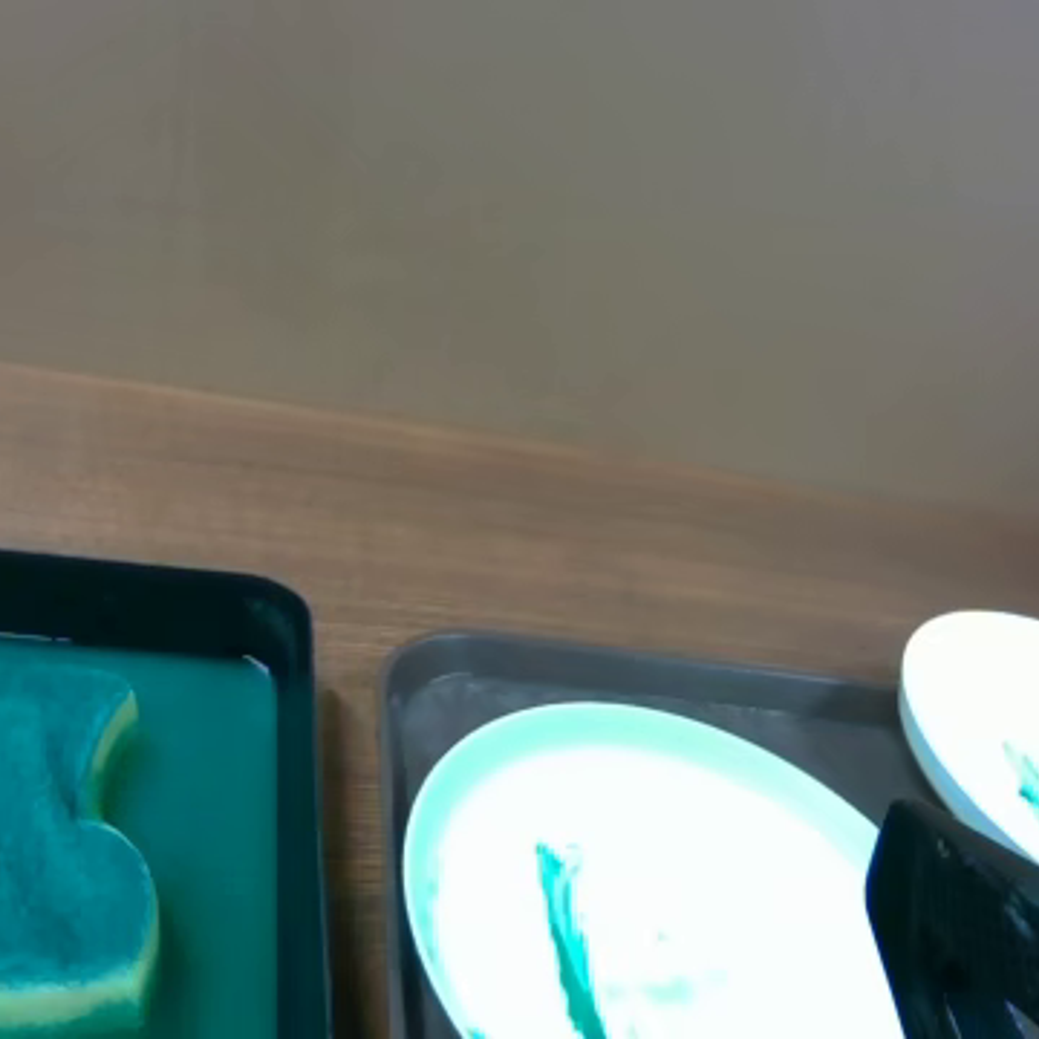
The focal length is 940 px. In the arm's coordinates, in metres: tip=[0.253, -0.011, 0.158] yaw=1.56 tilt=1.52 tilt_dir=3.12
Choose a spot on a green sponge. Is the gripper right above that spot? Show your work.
Green sponge: at (10, 734)
Spot straight below the gripper: below the picture
Offset right in the picture ≈ -0.092 m
Offset up in the picture ≈ 0.145 m
Picture right, in the arm's axes = (cos(yaw), sin(yaw)) = (cos(1.56), sin(1.56)) = (0.011, 1.000)
Picture up, in the arm's axes = (-sin(yaw), cos(yaw)) = (-1.000, 0.011)
Move = offset right × picture right + offset up × picture up = -0.092 × (0.011, 1.000) + 0.145 × (-1.000, 0.011) = (-0.146, -0.090) m
Target = tip + move = (0.253, -0.011) + (-0.146, -0.090) = (0.107, -0.101) m
Distance to move = √((-0.146)² + (-0.090)²) = 0.172 m
Lined up (within 0.02 m)? 0.172 ≥ 0.02, so no
